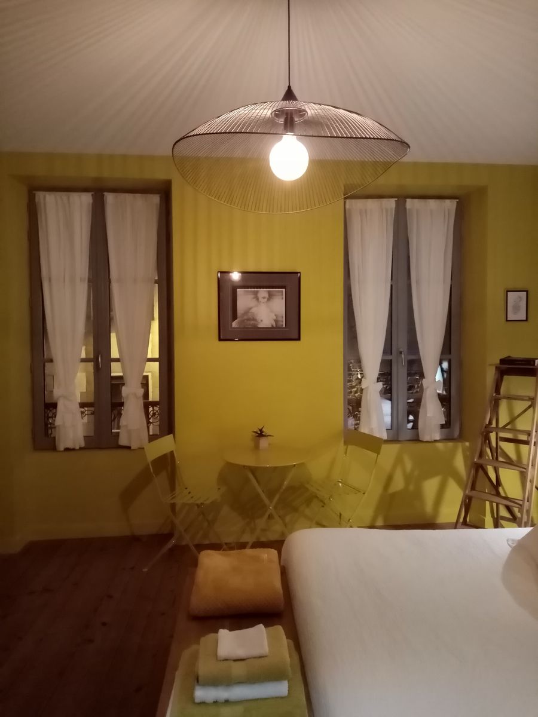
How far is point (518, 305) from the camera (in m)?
4.131
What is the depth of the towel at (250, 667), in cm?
156.2
